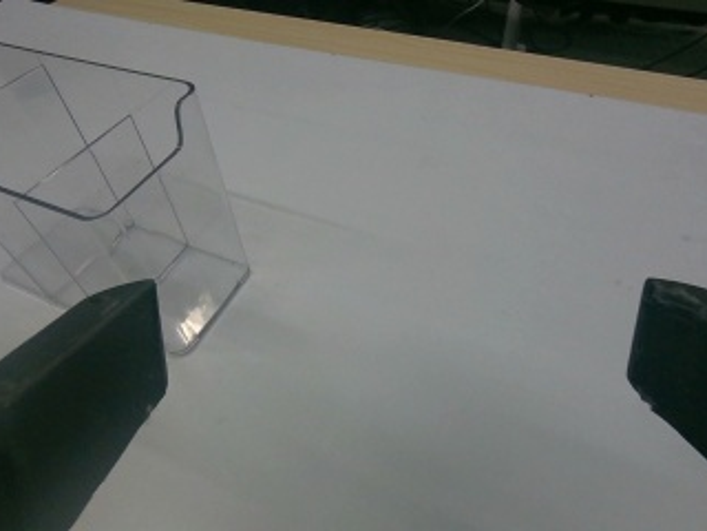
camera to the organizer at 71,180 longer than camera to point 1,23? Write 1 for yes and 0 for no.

0

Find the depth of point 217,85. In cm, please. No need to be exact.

Roughly 38 cm.

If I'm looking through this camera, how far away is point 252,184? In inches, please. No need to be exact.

Roughly 12 in.

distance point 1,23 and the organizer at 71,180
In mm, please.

Roughly 469 mm.

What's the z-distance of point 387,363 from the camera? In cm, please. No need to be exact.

Roughly 21 cm.

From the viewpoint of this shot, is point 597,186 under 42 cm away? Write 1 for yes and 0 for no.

1

